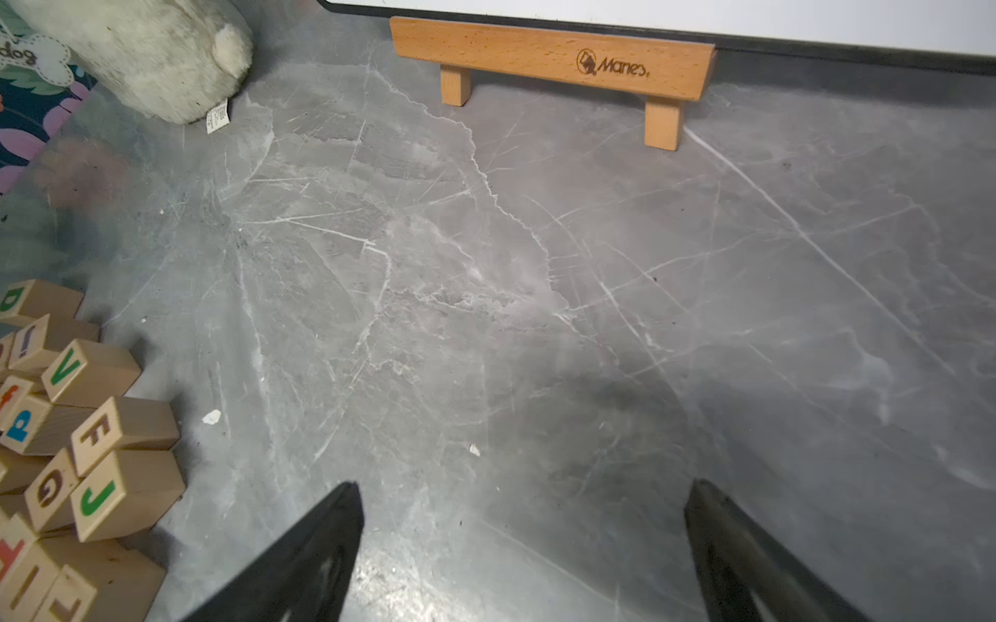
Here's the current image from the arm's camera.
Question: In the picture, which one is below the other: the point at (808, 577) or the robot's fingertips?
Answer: the point at (808, 577)

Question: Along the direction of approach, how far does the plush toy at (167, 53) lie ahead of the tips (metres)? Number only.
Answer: 0.286

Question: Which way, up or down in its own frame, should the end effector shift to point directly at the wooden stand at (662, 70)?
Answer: up

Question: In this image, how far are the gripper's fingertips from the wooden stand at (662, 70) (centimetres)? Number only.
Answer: 17.7

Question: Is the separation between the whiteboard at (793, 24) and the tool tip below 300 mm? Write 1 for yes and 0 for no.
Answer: 1

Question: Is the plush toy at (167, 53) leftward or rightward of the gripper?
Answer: left

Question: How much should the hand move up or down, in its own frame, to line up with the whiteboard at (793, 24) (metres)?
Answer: up: 0.120

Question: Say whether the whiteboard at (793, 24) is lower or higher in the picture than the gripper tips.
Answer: higher

